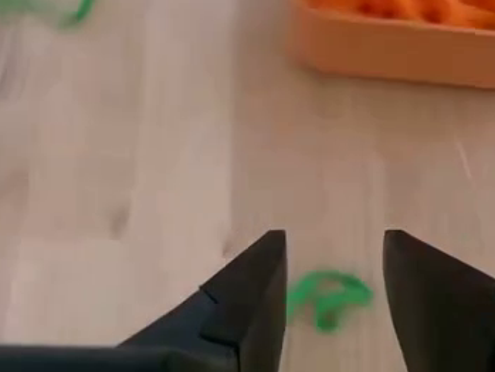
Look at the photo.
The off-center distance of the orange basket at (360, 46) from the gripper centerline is 0.7 inches right.
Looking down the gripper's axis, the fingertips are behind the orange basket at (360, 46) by 4.6 inches.
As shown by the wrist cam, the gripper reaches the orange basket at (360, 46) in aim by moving up.
